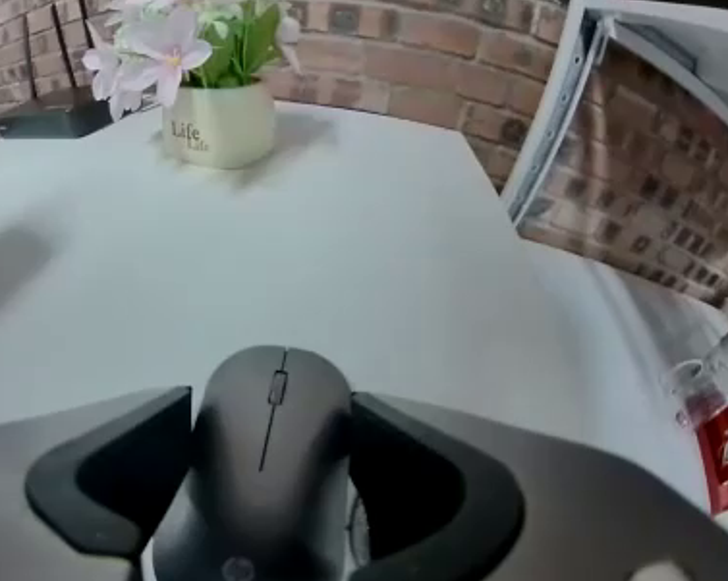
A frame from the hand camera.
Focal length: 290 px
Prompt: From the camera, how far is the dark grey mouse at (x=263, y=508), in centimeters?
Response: 9.0

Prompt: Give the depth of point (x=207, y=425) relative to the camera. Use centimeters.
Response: 10.2

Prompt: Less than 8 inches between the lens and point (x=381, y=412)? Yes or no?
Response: Yes.

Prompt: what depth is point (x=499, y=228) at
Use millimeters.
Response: 269

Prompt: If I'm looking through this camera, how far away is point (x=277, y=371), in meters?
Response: 0.118

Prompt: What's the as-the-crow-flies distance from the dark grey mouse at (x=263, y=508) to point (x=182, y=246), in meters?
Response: 0.163

